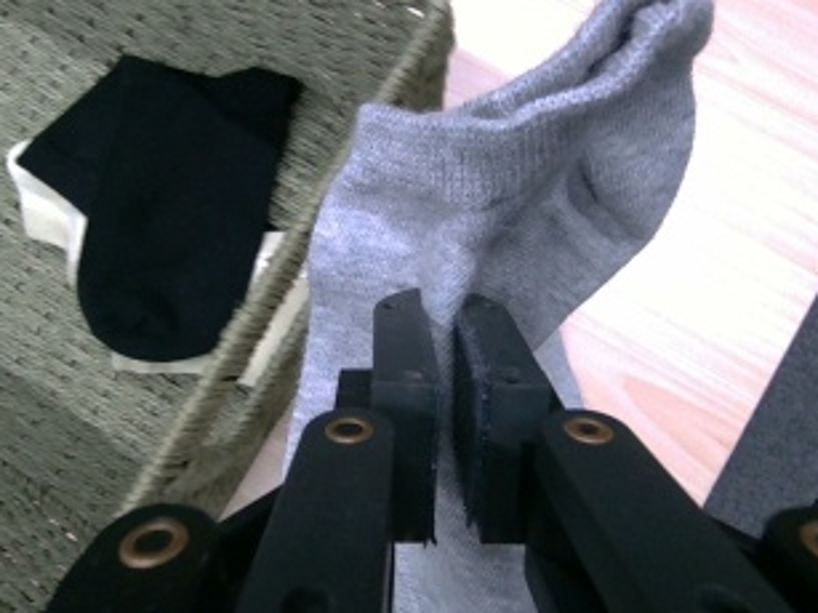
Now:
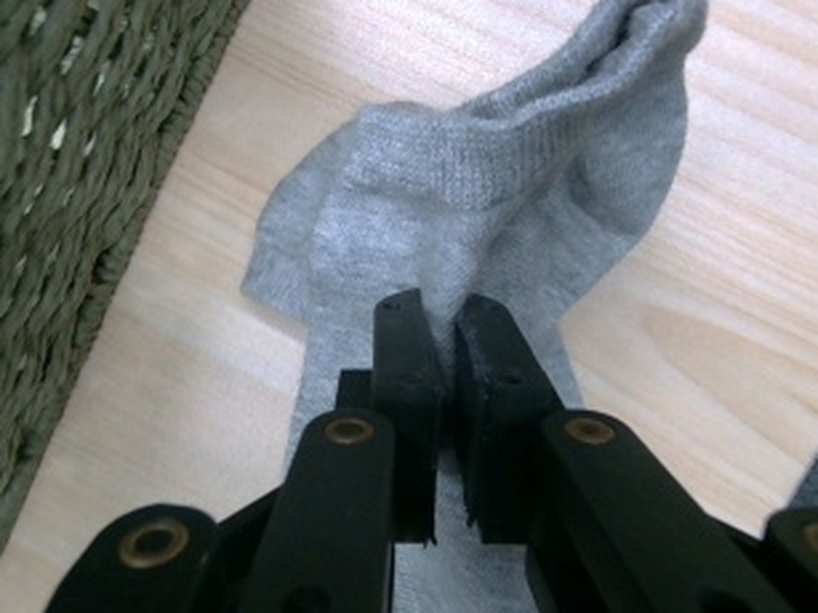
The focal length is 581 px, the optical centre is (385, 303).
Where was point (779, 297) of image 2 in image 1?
[699, 375]
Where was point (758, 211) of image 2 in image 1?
[687, 328]
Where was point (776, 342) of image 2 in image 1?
[698, 401]
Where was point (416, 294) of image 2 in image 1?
moved
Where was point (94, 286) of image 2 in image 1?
hidden
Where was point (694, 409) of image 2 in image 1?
[653, 436]
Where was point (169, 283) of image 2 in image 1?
hidden
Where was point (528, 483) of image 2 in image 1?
on the gripper
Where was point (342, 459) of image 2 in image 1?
on the gripper
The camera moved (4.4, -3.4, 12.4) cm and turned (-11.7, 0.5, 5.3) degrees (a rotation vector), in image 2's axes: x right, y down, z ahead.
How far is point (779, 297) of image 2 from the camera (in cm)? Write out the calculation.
In image 1: (699, 375)
Lens distortion: small
Without the rotation = (699, 375) rotated by (11.7, -0.5, -5.3) degrees = (692, 227)
Shift in x = 692 - 779 = -87 px
Pixels from centre = 692 - 385 = 307 px
Depth = (focal length * move right - pixels from centre * move ahead) / shift = (581 * 4.4 - 307 * 12.4) / (-87) = (2556.4 - 3806.8) / (-87) = -1250.4 / (-87) = 14.4 cm
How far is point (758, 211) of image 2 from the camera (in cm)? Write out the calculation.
In image 1: (687, 328)
Lens distortion: small
Without the rotation = (687, 328) rotated by (11.7, -0.5, -5.3) degrees = (681, 180)
Shift in x = 681 - 758 = -77 px
Pixels from centre = 681 - 385 = 296 px
Depth = (focal length * move right - pixels from centre * move ahead) / shift = (581 * 4.4 - 296 * 12.4) / (-77) = (2556.4 - 3670.4) / (-77) = -1114 / (-77) = 14.5 cm
